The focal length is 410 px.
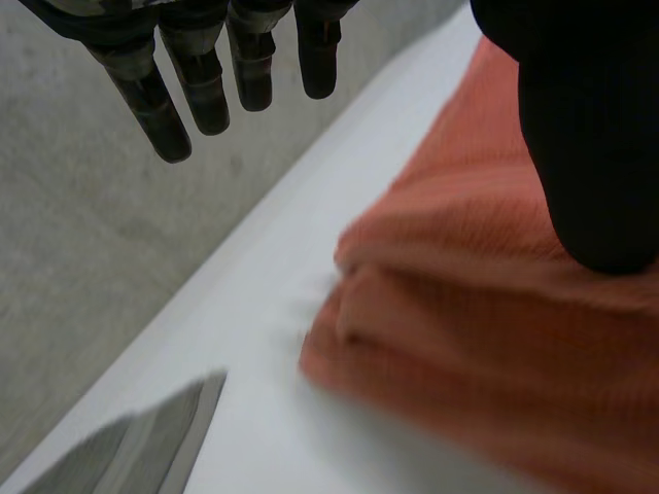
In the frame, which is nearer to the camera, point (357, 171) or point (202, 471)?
point (202, 471)

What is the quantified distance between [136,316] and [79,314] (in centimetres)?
7.1

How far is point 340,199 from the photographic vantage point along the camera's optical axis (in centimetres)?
38.9

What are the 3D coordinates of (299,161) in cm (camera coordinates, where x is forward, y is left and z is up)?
(71.3, 5.5, 15.8)

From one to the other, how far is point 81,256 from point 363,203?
0.422 meters

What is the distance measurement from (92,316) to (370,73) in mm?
668

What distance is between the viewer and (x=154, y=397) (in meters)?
0.336

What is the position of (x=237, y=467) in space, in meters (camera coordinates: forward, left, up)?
(0.196, 0.046, -0.106)

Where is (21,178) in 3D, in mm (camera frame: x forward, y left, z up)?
(511, 395, 92)

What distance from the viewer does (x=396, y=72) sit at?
2.234ft

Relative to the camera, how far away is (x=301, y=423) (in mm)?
189

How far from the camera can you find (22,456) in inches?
19.76

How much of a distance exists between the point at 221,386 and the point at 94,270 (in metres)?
0.385

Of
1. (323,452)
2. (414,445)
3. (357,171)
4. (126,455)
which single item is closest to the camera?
(414,445)

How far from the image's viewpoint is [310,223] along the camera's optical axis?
1.294ft

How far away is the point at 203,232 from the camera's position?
63.4cm

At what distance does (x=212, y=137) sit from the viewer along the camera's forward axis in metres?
0.645

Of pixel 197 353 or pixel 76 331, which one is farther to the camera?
pixel 76 331

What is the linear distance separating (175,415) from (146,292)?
1.173 ft

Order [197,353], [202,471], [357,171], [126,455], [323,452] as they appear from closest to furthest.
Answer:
1. [323,452]
2. [202,471]
3. [126,455]
4. [197,353]
5. [357,171]

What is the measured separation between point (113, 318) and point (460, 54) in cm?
57.1

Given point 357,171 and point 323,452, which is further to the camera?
point 357,171

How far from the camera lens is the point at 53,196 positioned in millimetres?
529
